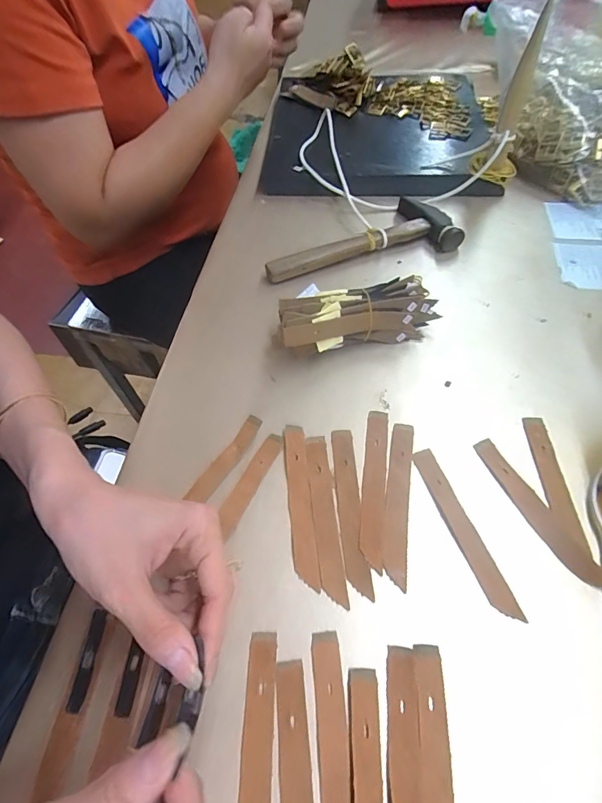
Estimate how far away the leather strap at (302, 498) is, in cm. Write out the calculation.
Opposite edges: (291, 426), (309, 586)
True size across the line of sight ≈ 12.2 cm
Size in pixels = sqrt((309 - 291)^2 + (586 - 426)^2) = 161 px
Focal length ≈ 400 px
Distance = focal length * true size / size in pixels = 400 * 12.2 / 161 = 30.3 cm
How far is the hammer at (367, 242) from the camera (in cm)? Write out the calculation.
Opposite edges: (265, 267), (464, 232)
True size across the line of sight ≈ 23.2 cm
Size in pixels = sqrt((464 - 265)^2 + (267 - 232)^2) = 202 px
Distance = focal length * true size / size in pixels = 400 * 23.2 / 202 = 45.9 cm
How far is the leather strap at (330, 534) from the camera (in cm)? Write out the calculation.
Opposite edges: (313, 437), (336, 603)
True size across the line of sight ≈ 12.4 cm
Size in pixels = sqrt((336 - 313)^2 + (603 - 437)^2) = 168 px
Distance = focal length * true size / size in pixels = 400 * 12.4 / 168 = 29.5 cm
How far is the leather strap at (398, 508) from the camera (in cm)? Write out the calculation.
Opposite edges: (402, 424), (395, 585)
True size across the line of sight ≈ 12.1 cm
Size in pixels = sqrt((402 - 395)^2 + (585 - 424)^2) = 161 px
Distance = focal length * true size / size in pixels = 400 * 12.1 / 161 = 30.1 cm
